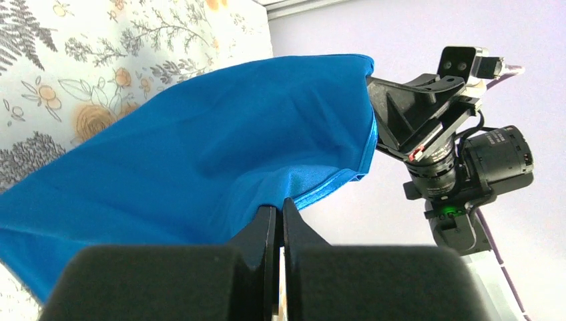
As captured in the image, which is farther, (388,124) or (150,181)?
(388,124)

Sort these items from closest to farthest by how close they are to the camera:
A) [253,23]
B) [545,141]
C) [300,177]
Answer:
[300,177] → [253,23] → [545,141]

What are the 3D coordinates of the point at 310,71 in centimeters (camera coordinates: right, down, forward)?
(2.0, -7.0, 22.0)

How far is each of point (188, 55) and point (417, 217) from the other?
693 millimetres

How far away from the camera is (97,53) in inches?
9.54

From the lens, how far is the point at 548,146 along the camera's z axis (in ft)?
2.07

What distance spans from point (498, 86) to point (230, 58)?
579mm

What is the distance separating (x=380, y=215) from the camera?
802 mm

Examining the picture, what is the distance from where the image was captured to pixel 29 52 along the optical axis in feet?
0.64

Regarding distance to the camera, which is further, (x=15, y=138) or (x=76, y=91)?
(x=76, y=91)

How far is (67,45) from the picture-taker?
0.22 meters

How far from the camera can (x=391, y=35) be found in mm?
649

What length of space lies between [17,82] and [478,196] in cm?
44.2

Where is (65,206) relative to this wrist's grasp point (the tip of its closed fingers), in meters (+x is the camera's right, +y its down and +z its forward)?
(-0.141, 0.009, 0.036)

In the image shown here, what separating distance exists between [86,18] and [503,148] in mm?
422

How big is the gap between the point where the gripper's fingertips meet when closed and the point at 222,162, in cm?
6.8

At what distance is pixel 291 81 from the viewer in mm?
216

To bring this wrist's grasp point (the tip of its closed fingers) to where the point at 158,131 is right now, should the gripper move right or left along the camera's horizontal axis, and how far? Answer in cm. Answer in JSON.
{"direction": "left", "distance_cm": 9.1}

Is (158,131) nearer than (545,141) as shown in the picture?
Yes

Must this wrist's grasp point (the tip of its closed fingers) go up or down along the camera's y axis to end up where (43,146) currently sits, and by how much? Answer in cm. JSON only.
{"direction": "up", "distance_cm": 3.1}

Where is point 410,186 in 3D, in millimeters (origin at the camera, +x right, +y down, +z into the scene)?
(165, 30, 373)

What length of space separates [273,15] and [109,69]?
0.53m

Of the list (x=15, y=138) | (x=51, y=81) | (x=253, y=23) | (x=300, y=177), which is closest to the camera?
(x=300, y=177)

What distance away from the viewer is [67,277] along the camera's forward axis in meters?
0.03

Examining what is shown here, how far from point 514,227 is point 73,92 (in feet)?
2.95

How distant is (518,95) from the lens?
618mm

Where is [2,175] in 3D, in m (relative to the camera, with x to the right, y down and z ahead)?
(-0.175, 0.007, 0.176)
